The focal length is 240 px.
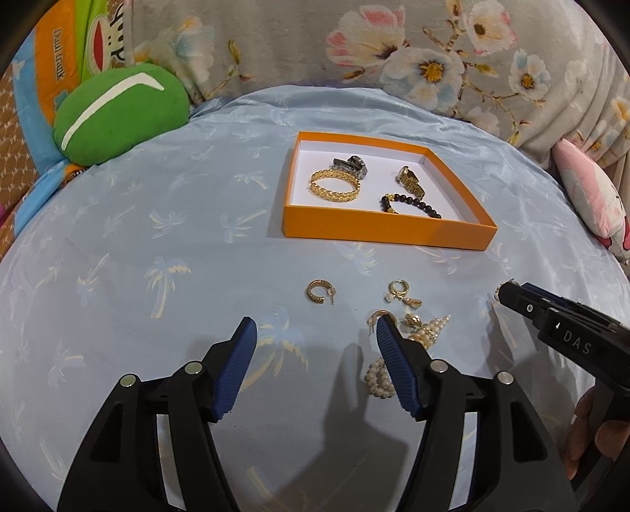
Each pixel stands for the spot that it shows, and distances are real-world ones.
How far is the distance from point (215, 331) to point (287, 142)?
0.327 m

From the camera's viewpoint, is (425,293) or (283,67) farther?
(283,67)

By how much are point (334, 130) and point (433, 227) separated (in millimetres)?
330

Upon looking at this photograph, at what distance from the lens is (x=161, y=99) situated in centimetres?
38.0

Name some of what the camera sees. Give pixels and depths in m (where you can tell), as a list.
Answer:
- silver watch (351, 164): 0.291 m
- gold bangle (335, 186)
- orange box (377, 232): 0.196 m
- gold watch (412, 180): 0.273 m
- drop earring (400, 294): 0.164 m
- green cushion (117, 114)

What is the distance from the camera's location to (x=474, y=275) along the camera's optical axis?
0.184 meters

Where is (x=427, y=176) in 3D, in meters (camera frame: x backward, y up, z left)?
(-0.318, 0.118, -0.167)

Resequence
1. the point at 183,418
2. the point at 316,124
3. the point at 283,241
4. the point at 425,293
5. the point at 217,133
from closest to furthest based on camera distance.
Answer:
the point at 183,418 < the point at 425,293 < the point at 283,241 < the point at 217,133 < the point at 316,124

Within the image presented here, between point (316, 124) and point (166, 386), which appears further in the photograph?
point (316, 124)

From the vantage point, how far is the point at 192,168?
0.290 metres

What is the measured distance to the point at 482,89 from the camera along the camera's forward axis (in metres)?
0.409

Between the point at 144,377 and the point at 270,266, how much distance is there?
0.392ft

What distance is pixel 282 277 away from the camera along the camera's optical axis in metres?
0.169

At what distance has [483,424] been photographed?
0.050 m

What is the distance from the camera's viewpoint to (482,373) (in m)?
0.121

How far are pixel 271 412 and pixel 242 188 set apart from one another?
0.733 ft

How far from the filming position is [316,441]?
9.7 centimetres

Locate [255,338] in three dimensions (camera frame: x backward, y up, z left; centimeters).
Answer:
(-11.2, -4.1, 3.0)
